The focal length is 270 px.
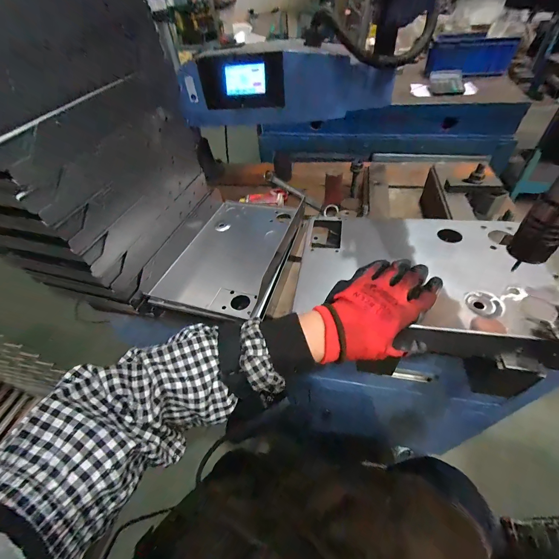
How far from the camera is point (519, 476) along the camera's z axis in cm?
79.4

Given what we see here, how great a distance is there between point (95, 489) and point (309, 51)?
79.3cm

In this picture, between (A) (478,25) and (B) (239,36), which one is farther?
(A) (478,25)

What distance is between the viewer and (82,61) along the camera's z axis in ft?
1.320

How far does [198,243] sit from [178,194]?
102mm

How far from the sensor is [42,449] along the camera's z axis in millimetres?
184

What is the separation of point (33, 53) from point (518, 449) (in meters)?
1.354

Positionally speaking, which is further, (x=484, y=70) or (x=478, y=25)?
(x=478, y=25)

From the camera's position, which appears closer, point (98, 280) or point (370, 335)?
point (370, 335)

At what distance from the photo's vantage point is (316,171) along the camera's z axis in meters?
0.738

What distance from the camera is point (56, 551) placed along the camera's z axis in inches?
6.47

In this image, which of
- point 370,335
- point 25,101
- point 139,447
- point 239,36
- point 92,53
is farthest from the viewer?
point 239,36

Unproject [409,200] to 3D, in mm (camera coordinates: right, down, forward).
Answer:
(315, -191, 661)

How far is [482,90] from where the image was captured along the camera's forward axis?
1029 mm

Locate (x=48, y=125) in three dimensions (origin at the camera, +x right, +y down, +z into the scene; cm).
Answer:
(-24.9, -16.6, 29.3)

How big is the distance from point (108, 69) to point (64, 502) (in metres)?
0.586

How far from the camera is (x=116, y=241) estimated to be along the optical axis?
403 millimetres

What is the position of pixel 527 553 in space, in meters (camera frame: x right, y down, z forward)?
(0.636, 0.702, 0.697)

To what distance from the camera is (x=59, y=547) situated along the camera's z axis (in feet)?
0.545

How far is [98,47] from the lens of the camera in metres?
0.422

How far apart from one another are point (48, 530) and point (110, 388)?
0.085 m

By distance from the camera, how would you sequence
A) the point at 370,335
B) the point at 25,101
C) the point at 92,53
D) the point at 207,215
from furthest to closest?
the point at 207,215
the point at 92,53
the point at 25,101
the point at 370,335

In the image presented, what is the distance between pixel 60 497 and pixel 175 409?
8.6cm
